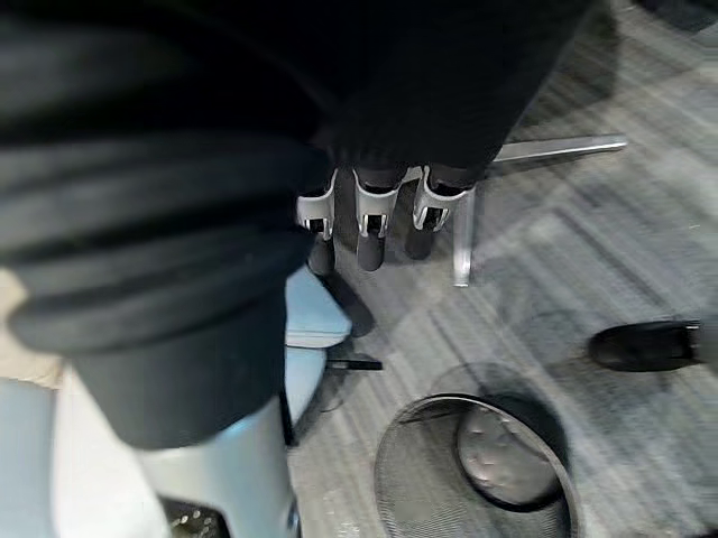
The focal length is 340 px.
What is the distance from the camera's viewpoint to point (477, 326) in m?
0.617

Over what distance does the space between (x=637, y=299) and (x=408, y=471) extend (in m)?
0.418

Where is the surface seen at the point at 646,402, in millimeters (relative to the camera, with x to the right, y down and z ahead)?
(417, 168, 467)

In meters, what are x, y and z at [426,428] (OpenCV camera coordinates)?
(0.125, 0.234, 0.541)

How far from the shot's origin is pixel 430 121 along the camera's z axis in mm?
75

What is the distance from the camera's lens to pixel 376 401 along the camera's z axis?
73.8 cm

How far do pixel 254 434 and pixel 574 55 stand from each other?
2.553 ft

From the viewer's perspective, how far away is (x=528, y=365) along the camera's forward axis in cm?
56.0

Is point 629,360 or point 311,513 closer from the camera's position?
point 629,360

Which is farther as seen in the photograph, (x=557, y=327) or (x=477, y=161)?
(x=557, y=327)

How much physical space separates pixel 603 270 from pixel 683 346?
5.51 inches

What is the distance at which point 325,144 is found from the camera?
0.068 meters

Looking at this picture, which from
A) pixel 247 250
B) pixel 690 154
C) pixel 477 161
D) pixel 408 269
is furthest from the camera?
pixel 408 269

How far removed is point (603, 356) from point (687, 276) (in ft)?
0.506

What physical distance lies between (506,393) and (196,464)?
2.025ft

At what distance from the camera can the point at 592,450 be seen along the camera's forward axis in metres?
0.494

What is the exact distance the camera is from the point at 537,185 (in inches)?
23.03

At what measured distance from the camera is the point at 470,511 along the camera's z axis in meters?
0.538

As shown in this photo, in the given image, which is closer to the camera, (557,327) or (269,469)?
(269,469)

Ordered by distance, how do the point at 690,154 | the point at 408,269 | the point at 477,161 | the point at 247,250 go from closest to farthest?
the point at 247,250, the point at 477,161, the point at 690,154, the point at 408,269

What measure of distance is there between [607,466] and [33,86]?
2.197ft

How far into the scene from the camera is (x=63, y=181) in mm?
37

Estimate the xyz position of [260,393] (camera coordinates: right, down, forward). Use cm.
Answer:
(-1.6, 2.0, 6.0)
